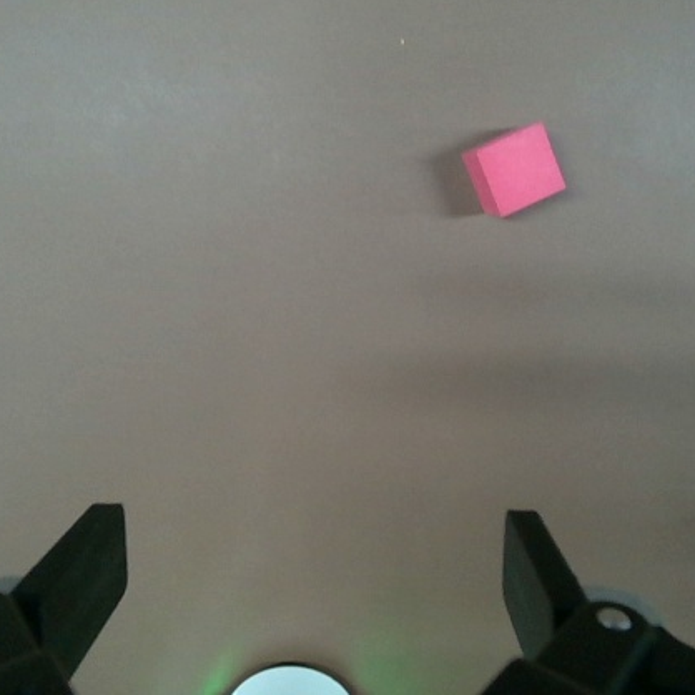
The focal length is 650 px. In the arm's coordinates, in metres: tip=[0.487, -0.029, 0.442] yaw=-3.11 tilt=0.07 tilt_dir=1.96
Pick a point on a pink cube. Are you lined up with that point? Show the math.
Pink cube: pixel (514, 172)
Where the gripper would land: (333, 297)
Error right in the picture ≈ 0.151 m
Error up in the picture ≈ 0.110 m
Picture right, in the arm's axes = (cos(yaw), sin(yaw)) = (cos(-3.11), sin(-3.11)) = (-1.000, -0.032)
Picture up, in the arm's axes = (-sin(yaw), cos(yaw)) = (0.032, -1.000)
Move = error right * picture right + error up * picture up = 0.151 * (-1.000, -0.032) + 0.110 * (0.032, -1.000) = (-0.147, -0.115) m
New position = tip + move = (0.487, -0.029) + (-0.147, -0.115) = (0.340, -0.144) m
Length of the move = sqrt((-0.147)^2 + (-0.115)^2) = 0.187 m
Lined up (within 0.02 m)? 0.187 >= 0.02, so no
